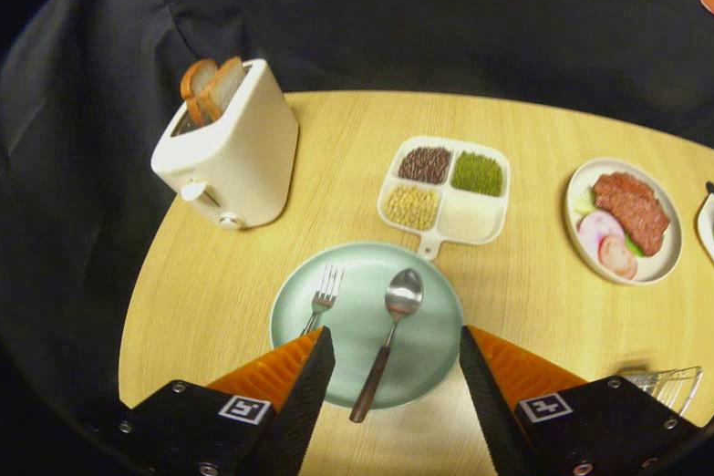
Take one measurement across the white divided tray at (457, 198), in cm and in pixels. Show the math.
Real span ≈ 17.0 cm
Opposite edges: (381, 190), (506, 209)
Span in pixels = √((506 - 381)² + (209 - 190)²) = 126 px
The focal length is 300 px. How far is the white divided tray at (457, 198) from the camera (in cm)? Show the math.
Distance = focal length × real span / span in pixels = 300 × 17.0 / 126 = 40.5 cm
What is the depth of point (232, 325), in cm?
31.9
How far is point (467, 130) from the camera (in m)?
0.483
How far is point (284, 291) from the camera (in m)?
0.315
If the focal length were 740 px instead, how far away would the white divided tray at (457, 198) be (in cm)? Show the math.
Distance = focal length × real span / span in pixels = 740 × 17.0 / 126 = 99.8 cm
